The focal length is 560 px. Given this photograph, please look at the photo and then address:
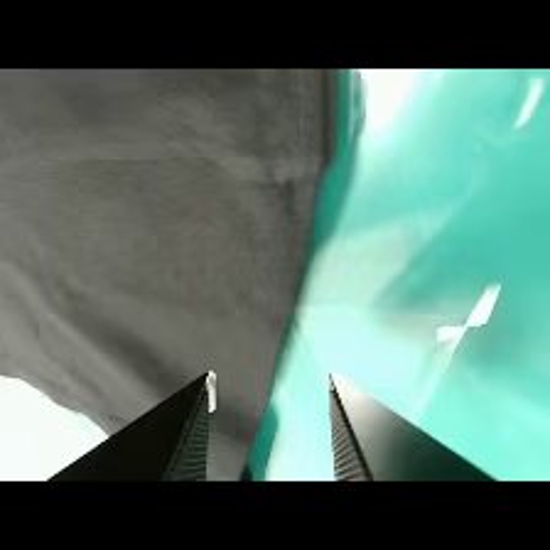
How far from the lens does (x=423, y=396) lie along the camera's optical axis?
0.18m

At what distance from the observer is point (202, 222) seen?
17.9 centimetres

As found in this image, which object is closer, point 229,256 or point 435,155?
point 435,155

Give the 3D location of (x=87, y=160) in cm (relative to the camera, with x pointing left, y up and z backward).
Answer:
(5.0, 4.8, -18.7)

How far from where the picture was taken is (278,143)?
147mm

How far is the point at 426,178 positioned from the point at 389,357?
6.5cm

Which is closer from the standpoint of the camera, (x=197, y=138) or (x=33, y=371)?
(x=197, y=138)

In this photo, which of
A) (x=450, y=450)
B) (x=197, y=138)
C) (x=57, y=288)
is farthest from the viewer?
(x=57, y=288)

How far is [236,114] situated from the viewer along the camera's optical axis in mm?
147

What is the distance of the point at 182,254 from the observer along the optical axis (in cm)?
19.4

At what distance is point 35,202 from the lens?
21.7 centimetres

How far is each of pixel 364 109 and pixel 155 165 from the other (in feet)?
0.23

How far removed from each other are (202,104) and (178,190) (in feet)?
0.11

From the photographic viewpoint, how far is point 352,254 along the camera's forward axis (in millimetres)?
159

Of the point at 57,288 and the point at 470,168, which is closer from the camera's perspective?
the point at 470,168

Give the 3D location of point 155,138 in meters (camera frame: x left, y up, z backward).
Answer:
(0.024, 0.049, -0.166)

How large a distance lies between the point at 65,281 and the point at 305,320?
114 mm

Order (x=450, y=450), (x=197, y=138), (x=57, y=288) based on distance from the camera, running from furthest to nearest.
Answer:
(x=57, y=288)
(x=197, y=138)
(x=450, y=450)

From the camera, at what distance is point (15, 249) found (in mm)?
246

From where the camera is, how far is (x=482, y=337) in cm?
15.7

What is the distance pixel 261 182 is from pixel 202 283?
0.174 feet

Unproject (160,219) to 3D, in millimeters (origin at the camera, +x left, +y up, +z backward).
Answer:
(26, 29, -188)
